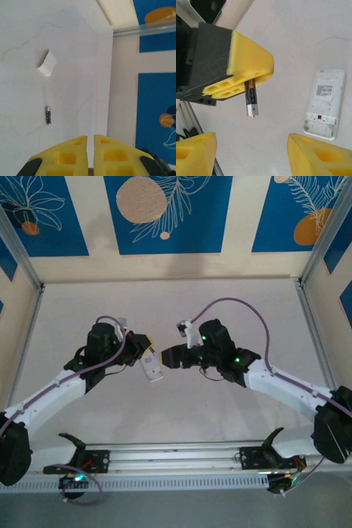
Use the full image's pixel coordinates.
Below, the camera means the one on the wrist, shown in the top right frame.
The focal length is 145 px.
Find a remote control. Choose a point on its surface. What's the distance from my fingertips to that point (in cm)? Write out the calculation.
Where the fingertips would meet: at (252, 139), depth ≈ 9.4 cm
Remote control: at (325, 104), depth ≈ 25.0 cm
Forward = object depth − fingertip depth = 25.0 − 9.4 = 15.6 cm
Right of the fingertips ≈ 13.0 cm
Down from the fingertips ≈ -0.4 cm
Total distance = √(forward² + right² + down²) = √(15.6² + 13.0² + (-0.4)²) = 20.3 cm
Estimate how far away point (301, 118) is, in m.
0.286
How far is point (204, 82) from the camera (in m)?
0.105
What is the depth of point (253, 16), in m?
0.555
